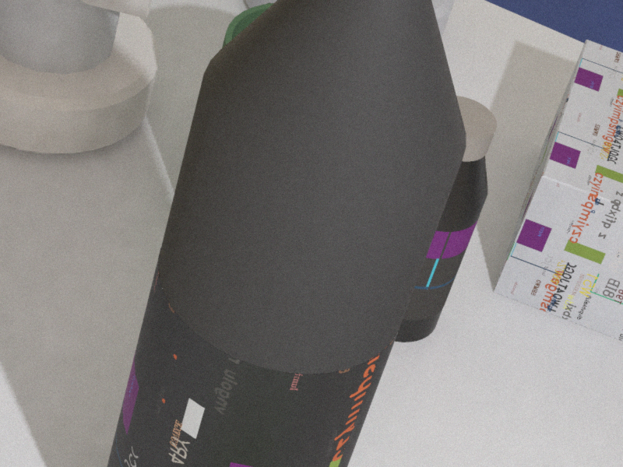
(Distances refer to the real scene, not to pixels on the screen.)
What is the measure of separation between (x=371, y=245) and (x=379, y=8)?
0.076 meters

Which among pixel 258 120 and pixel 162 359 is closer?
pixel 258 120

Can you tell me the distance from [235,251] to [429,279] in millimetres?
267

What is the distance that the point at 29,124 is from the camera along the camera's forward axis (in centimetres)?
87.9

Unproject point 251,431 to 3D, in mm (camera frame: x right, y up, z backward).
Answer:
(-20, -68, -619)

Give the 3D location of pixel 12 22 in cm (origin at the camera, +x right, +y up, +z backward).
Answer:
(-14.5, 10.2, -87.5)

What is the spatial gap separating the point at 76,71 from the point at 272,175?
0.364 m

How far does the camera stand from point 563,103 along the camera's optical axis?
92.8cm

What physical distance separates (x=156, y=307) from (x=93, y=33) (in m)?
0.292

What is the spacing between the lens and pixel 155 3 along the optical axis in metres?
1.017

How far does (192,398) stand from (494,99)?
450 millimetres

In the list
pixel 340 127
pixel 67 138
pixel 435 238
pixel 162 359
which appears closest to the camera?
pixel 340 127

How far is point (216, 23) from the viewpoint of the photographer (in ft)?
3.333

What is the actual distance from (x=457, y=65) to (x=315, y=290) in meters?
0.486

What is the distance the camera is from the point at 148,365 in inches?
25.01

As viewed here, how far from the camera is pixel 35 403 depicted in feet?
2.535

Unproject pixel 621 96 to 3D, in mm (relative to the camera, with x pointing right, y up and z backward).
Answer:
(157, 69, -915)

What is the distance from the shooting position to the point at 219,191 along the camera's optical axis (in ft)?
1.866

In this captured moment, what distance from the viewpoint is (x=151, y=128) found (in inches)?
36.68

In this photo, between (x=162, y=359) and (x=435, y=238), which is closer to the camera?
(x=162, y=359)

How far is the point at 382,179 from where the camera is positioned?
553 millimetres

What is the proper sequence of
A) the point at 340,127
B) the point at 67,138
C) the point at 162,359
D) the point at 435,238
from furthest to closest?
the point at 67,138
the point at 435,238
the point at 162,359
the point at 340,127
